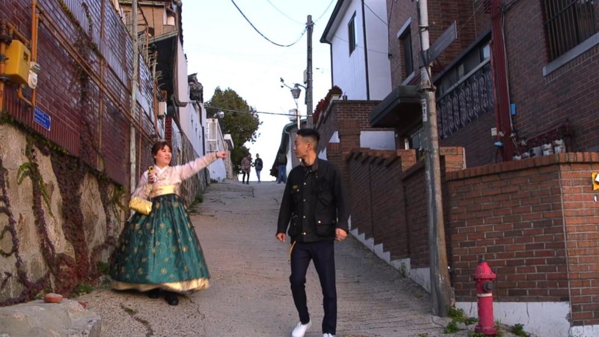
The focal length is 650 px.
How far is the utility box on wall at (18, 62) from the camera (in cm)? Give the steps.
Opposite edges: (18, 40), (15, 83)
Real size ≈ 35.3 cm
Size in pixels = √((18 - 15)² + (83 - 40)²) = 43 px
Distance = focal length · real size / size in pixels = 650 · 35.3 / 43 = 533.6 cm
